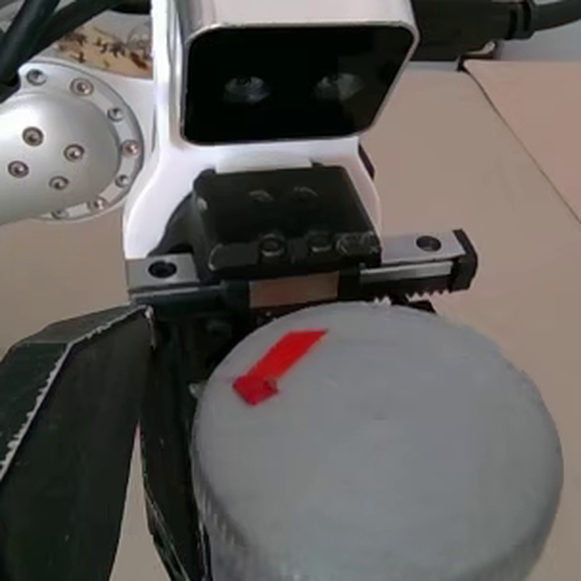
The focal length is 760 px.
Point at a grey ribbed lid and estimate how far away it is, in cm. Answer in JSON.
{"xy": [376, 461], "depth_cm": 9.1}
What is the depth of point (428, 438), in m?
0.095
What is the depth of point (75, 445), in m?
0.074
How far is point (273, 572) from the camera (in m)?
0.080
